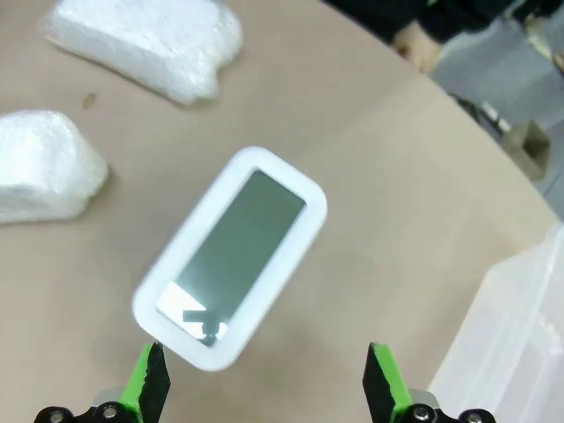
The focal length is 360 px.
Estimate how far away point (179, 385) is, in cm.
24.0
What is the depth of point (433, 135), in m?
0.296
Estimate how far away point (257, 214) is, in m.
0.217
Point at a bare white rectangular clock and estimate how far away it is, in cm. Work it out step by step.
Location: (205, 297)
Edges: (170, 347), (293, 167)
Apparent span = sqrt((293 - 170)**2 + (347 - 167)**2) = 218 px
Real span ~ 13.4 cm
Distance = focal length * real span / apparent span = 360 * 13.4 / 218 = 22.1 cm
